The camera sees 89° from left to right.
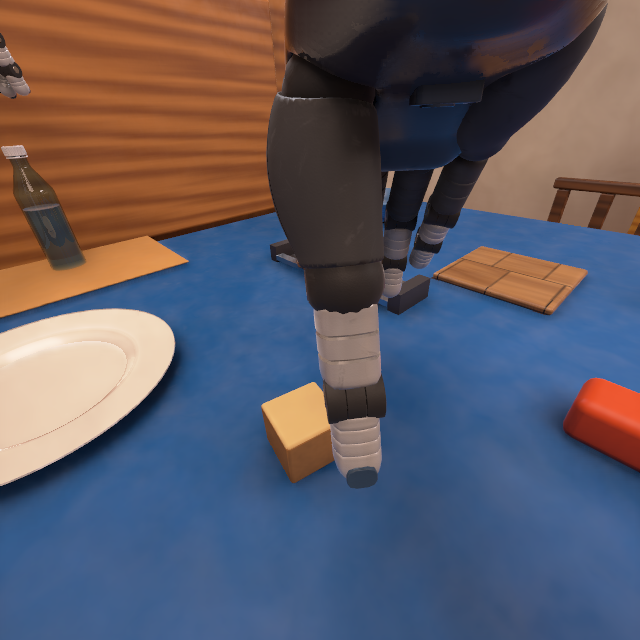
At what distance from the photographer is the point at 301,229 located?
11.3 cm

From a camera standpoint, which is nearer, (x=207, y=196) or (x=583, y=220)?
(x=207, y=196)

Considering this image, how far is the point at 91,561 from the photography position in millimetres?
213

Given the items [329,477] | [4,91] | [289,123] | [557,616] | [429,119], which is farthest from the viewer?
[4,91]

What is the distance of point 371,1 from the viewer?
6.9 cm

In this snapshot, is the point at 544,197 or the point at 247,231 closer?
the point at 247,231

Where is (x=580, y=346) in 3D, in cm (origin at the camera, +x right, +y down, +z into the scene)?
(30.9, 3.1, 38.2)

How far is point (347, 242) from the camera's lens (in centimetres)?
10.9

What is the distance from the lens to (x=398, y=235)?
0.808ft

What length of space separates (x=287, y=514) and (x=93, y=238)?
87.2 centimetres

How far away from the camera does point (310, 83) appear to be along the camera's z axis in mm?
99

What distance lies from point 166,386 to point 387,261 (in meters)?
0.269

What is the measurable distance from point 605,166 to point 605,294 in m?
2.913

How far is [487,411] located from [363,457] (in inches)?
8.71

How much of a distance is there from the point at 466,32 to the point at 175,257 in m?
0.688

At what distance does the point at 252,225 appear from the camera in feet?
2.851

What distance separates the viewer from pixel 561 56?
9.5 cm

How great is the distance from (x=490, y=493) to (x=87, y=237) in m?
0.967

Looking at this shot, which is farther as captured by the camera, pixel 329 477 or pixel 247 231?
pixel 247 231

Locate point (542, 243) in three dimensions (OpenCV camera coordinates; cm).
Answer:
(46.4, -16.0, 67.1)

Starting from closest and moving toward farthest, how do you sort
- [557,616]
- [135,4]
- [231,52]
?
[557,616]
[135,4]
[231,52]

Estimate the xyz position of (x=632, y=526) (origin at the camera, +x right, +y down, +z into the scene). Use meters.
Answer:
(0.212, 0.140, 0.218)

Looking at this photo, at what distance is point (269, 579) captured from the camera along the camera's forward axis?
7.92 inches
